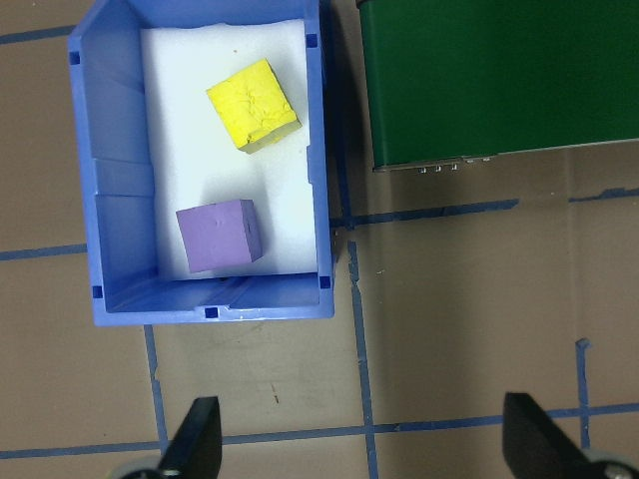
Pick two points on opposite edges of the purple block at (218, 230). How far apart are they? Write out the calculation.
Actual size ≈ 5.7 cm
Endpoints: (214, 203), (225, 265)
Apparent size = sqrt((225 - 214)^2 + (265 - 203)^2) = 63 px
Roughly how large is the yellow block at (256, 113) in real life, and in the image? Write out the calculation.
Actual size ≈ 6.8 cm
Endpoints: (235, 73), (272, 142)
Apparent size = sqrt((272 - 235)^2 + (142 - 73)^2) = 78 px
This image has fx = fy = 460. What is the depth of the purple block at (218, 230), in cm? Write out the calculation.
Depth = focal length * actual size / apparent size = 460 * 5.7 / 63 = 41.6 cm
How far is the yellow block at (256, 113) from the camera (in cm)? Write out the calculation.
Depth = focal length * actual size / apparent size = 460 * 6.8 / 78 = 40.1 cm
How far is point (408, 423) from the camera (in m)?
0.516
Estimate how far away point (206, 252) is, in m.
0.418
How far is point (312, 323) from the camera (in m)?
0.511
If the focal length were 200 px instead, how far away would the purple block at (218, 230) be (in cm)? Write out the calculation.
Depth = focal length * actual size / apparent size = 200 * 5.7 / 63 = 18.1 cm
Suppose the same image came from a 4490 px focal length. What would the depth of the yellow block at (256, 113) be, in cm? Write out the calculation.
Depth = focal length * actual size / apparent size = 4490 * 6.8 / 78 = 391.4 cm
